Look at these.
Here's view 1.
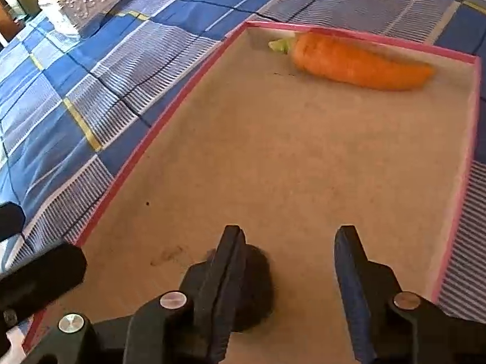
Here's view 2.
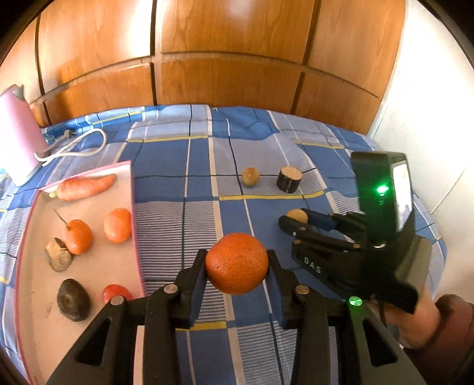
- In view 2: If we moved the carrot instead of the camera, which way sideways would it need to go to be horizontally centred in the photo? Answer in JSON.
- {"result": "right"}
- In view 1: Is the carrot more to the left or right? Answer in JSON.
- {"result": "right"}
